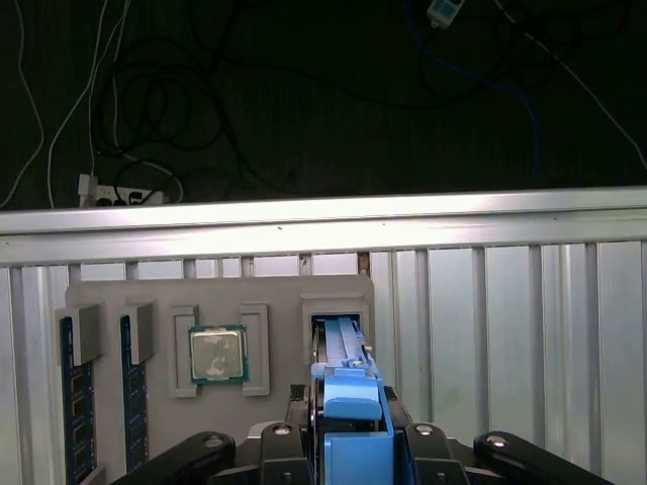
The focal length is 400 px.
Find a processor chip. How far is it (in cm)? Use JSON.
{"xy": [218, 359], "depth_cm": 25.5}
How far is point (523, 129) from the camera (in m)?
1.109
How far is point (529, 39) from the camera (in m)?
1.094
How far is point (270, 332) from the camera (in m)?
0.265
